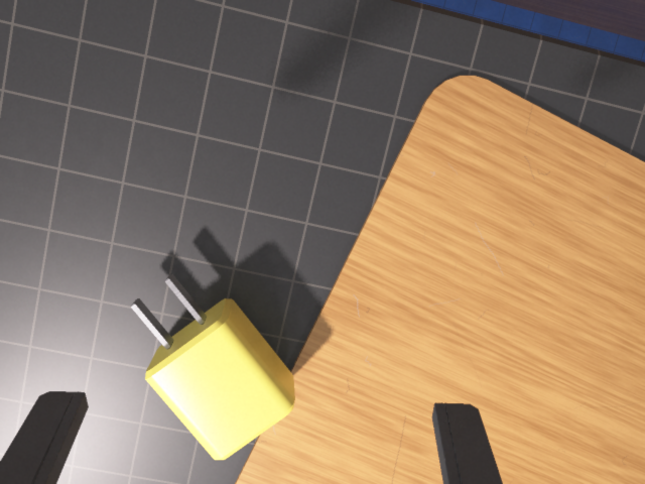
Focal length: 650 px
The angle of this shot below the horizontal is 78 deg.
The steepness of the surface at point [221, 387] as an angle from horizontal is 0 deg.
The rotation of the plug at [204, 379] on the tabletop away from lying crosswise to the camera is 54 deg.
